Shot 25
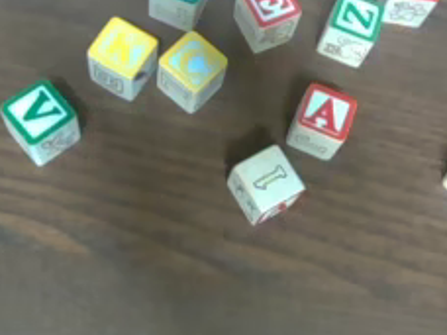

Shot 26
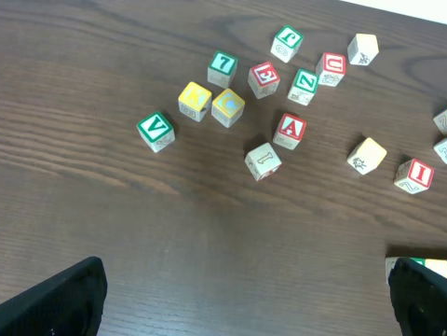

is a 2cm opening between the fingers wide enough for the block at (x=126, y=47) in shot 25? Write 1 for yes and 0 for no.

0

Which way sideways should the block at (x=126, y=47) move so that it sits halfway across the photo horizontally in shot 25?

Right.

